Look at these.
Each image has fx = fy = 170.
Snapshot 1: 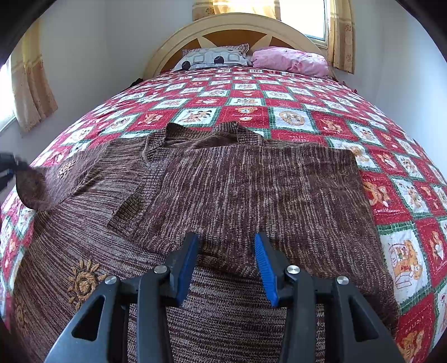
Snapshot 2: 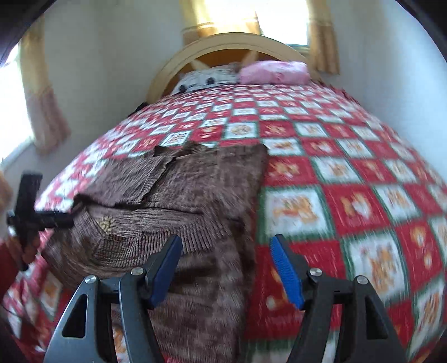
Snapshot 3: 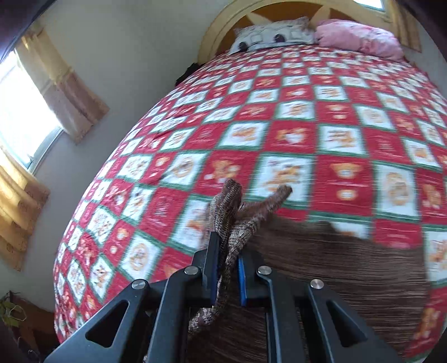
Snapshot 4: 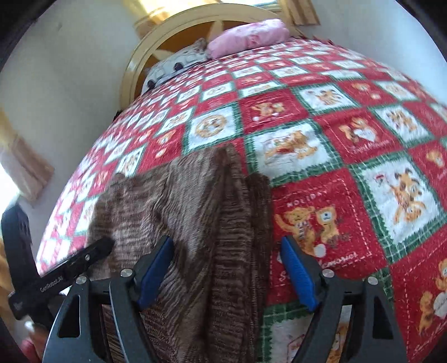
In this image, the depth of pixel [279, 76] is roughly 0.30 meters.
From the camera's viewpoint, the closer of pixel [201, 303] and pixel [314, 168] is pixel [201, 303].
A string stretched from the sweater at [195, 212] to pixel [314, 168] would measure 0.10 meters.
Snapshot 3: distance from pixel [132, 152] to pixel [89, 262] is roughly 0.39 meters
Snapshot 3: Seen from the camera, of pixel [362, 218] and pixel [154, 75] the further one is pixel [154, 75].
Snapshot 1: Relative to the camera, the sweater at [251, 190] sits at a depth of 0.15 meters.
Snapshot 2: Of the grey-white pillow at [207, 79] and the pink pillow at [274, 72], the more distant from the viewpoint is the grey-white pillow.
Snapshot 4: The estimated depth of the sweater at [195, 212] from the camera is 0.11 meters.
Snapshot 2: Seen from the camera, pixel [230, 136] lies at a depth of 0.41 meters.
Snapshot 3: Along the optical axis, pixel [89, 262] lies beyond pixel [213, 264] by 0.23 meters.
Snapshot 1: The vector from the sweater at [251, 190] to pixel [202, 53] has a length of 1.41 meters.
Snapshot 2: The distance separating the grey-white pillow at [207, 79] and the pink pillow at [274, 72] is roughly 0.57 meters.
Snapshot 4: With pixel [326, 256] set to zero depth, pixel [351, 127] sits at 0.05 meters.
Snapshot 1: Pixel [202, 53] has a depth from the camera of 1.01 meters.
